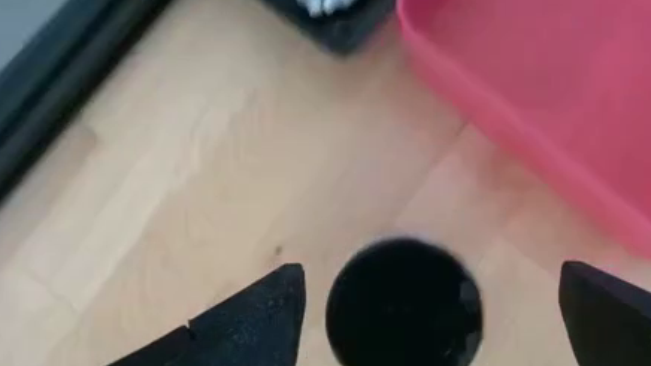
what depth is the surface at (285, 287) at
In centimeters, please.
about 9.2 centimeters
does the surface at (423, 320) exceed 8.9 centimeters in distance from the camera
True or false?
true
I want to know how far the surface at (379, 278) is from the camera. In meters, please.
about 0.134 meters
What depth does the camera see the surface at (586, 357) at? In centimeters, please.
about 8.8 centimeters
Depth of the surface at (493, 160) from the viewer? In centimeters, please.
about 24.0 centimeters
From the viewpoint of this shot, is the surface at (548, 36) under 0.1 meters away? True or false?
false
